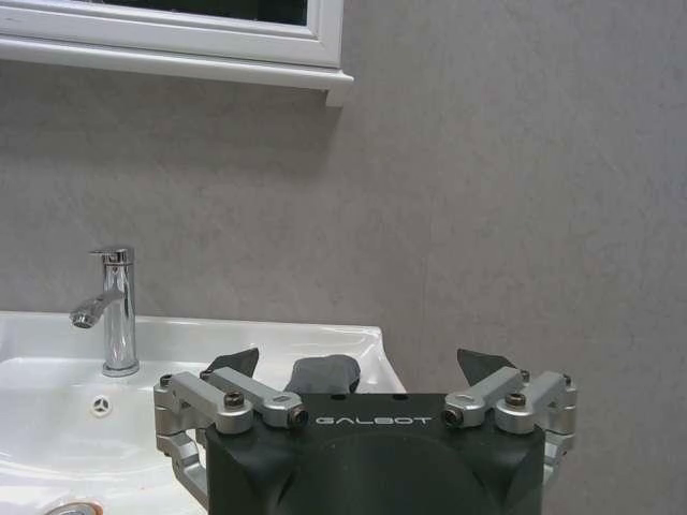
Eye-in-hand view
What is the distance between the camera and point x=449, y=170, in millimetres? 710 mm
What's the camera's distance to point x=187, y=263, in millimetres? 686 mm
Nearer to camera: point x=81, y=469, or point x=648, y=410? point x=81, y=469
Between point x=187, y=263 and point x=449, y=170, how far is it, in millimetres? 466 mm
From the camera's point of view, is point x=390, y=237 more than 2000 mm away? no
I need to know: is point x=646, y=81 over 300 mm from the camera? yes
